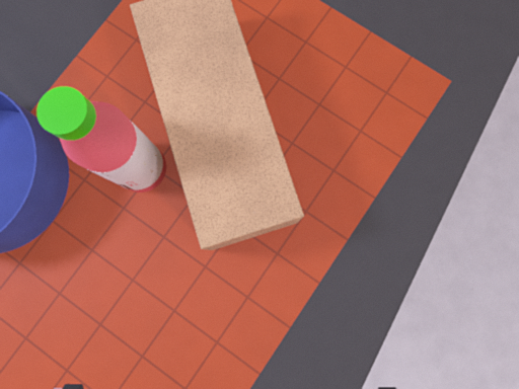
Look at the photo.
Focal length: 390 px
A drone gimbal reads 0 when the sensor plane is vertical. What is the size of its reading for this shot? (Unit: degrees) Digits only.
81
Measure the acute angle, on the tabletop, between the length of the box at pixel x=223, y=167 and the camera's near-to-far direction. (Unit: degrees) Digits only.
14
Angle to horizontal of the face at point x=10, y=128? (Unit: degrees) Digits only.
0
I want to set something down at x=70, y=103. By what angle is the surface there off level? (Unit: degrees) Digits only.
0
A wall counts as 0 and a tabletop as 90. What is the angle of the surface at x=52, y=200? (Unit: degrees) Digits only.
4
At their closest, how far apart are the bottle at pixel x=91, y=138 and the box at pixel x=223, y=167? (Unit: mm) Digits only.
19
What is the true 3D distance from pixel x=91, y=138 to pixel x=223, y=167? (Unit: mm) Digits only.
102
